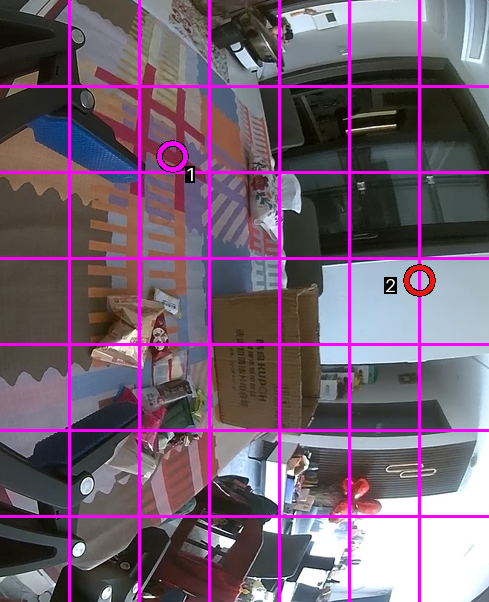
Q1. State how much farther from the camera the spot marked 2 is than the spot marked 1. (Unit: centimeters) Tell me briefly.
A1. From the camera, the spot marked 2 is more distant than the spot marked 1 by 92.4cm.

